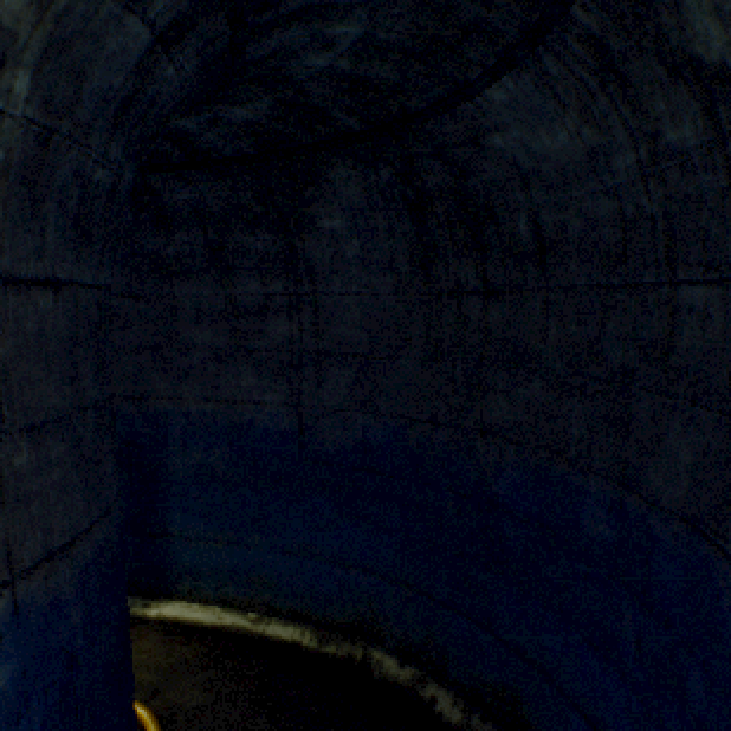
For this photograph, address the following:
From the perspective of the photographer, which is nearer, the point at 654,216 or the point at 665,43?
the point at 665,43

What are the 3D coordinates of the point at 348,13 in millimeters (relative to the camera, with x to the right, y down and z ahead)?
(-60, -1036, 2530)

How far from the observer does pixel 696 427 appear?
7.14ft

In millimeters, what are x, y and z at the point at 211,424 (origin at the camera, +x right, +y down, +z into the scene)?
(-1030, 430, 4996)

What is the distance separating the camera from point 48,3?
5.02 ft

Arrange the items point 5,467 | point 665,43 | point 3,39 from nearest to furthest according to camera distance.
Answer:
point 3,39 < point 5,467 < point 665,43

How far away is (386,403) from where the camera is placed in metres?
4.33

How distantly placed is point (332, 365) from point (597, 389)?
1984 mm

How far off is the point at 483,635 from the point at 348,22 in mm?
2777

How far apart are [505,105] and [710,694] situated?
2.07 meters

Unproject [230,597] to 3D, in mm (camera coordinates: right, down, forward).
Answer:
(-945, 1645, 5053)

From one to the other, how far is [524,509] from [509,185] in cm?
138

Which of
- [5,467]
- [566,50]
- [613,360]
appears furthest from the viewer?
[613,360]

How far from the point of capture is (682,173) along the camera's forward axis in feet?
7.17

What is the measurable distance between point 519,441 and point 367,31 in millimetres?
1755

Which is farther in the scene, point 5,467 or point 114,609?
point 114,609

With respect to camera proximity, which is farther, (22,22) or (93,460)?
(93,460)

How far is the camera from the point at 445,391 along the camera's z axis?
3983 mm

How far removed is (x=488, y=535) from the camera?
3.71 meters

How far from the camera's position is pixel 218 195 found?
4.57 metres

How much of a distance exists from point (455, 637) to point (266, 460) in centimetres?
169

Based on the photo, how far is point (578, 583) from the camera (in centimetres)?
296

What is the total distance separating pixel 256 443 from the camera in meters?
4.88
